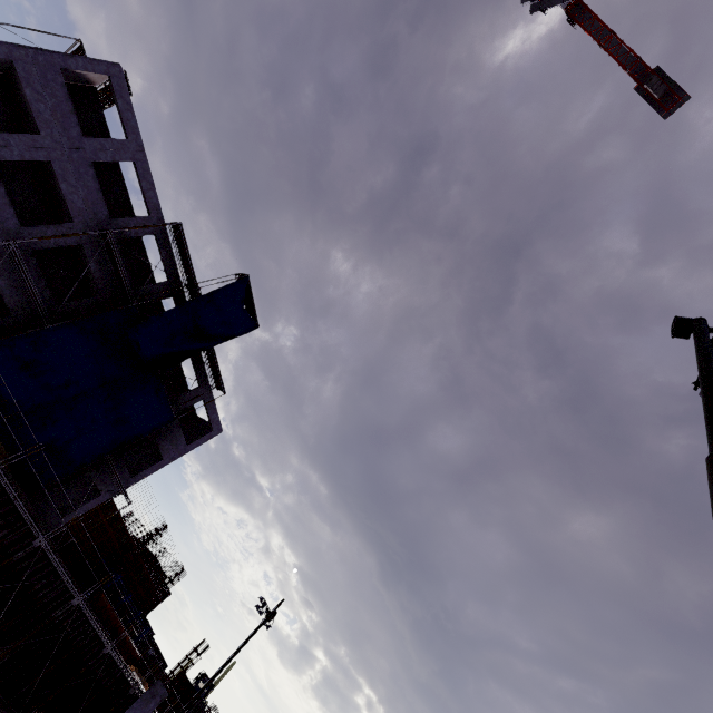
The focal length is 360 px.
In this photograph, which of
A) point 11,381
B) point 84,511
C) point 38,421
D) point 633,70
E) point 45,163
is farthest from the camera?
point 633,70

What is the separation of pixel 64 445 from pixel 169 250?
12802 mm

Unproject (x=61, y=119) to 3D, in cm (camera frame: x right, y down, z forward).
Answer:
(-1470, -1181, 1778)

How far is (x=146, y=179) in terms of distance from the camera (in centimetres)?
2120

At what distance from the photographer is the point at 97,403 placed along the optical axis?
2003 centimetres

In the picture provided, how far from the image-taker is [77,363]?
744 inches

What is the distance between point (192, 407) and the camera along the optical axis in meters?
30.9

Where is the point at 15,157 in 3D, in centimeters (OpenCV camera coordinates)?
(-1607, -936, 1678)

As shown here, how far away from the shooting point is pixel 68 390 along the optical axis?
18.8m

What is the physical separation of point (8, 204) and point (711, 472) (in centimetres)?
2578

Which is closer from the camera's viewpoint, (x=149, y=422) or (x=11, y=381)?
(x=11, y=381)

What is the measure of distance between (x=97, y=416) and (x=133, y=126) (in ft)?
54.1

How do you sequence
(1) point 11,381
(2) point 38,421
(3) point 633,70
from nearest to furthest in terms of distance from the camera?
(1) point 11,381 → (2) point 38,421 → (3) point 633,70

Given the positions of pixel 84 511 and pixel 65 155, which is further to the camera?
pixel 84 511

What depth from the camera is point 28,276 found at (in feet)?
55.0

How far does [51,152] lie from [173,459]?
64.7ft

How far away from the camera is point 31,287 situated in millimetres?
16938

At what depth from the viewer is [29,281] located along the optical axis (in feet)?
55.2

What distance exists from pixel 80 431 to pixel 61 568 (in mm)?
6818

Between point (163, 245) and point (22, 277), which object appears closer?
point (22, 277)

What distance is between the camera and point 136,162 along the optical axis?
20625mm

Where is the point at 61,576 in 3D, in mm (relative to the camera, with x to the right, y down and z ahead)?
(-13225, 9875, 16000)

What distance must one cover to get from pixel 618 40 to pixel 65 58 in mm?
70591
